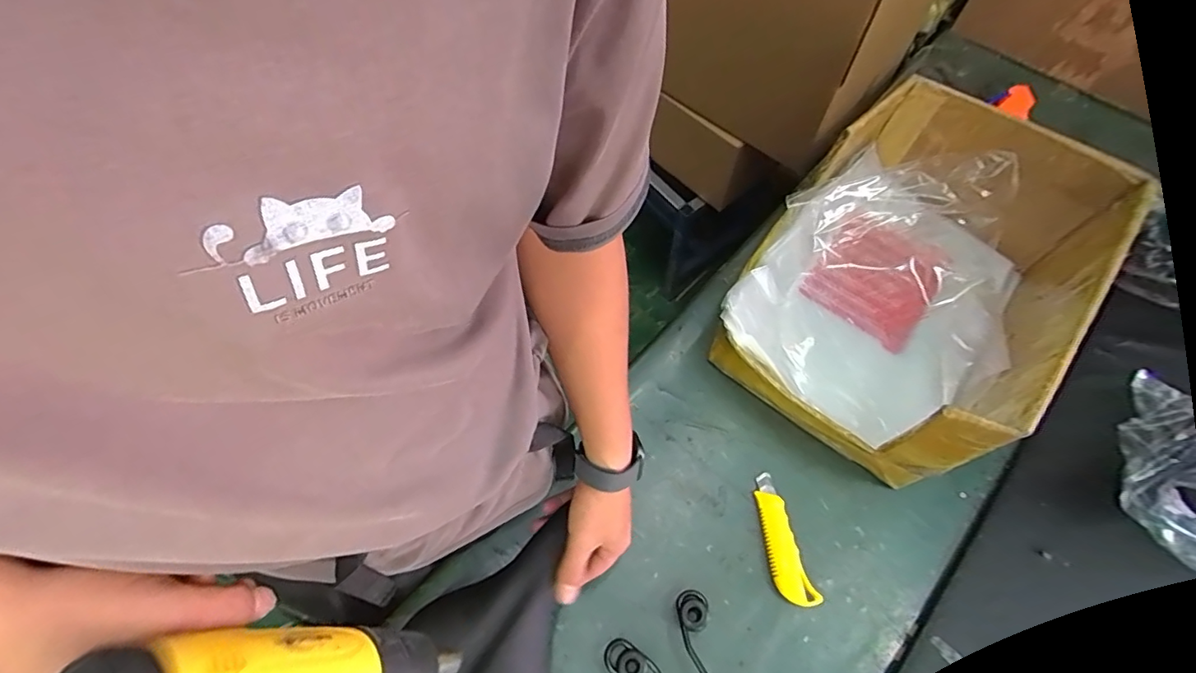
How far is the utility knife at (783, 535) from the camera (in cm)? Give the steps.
Opposite edges: (757, 475), (810, 607)
True size across the line of sight ≈ 17.1 cm
Size in the image = √((810 − 757)² + (607 − 475)²) = 142 px
Focal length ≈ 540 px
Depth = focal length × true size / size in the image = 540 × 17.1 / 142 = 65.0 cm
